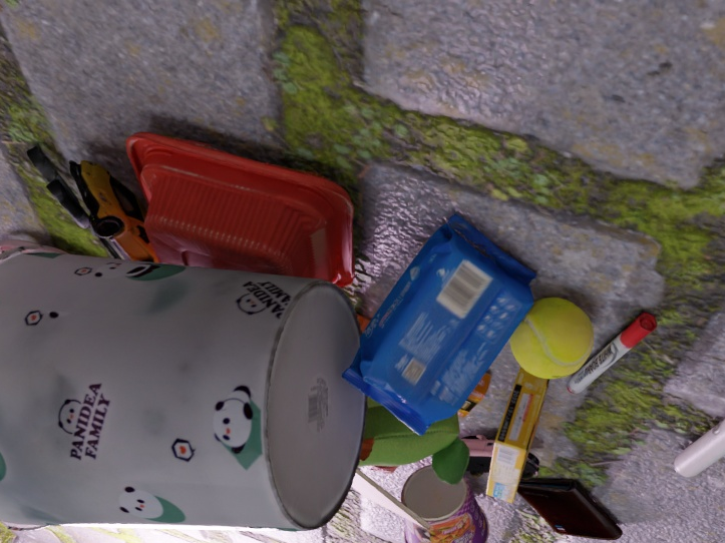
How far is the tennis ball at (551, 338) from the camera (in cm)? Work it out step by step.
Edge pixels: (576, 304), (528, 373)
Actual size across the view ≈ 6.7 cm
Size in the image = √((576 - 528)² + (373 - 304)²) = 84 px
Focal length ≈ 920 px
Depth = focal length × actual size / size in the image = 920 × 6.7 / 84 = 73.4 cm
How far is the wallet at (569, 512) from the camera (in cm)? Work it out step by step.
Edge pixels: (520, 481), (620, 536)
Actual size across the view ≈ 13.7 cm
Size in the image = √((620 - 520)² + (536 - 481)²) = 114 px
Depth = focal length × actual size / size in the image = 920 × 13.7 / 114 = 110.6 cm
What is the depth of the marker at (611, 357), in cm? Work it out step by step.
Edge pixels: (567, 390), (654, 316)
Actual size across the view ≈ 9.7 cm
Size in the image = √((654 - 567)² + (390 - 316)²) = 114 px
Depth = focal length × actual size / size in the image = 920 × 9.7 / 114 = 78.3 cm
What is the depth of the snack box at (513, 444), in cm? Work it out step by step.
Edge pixels: (533, 375), (495, 499)
Actual size across the view ≈ 12.5 cm
Size in the image = √((533 - 495)² + (499 - 375)²) = 130 px
Depth = focal length × actual size / size in the image = 920 × 12.5 / 130 = 88.5 cm
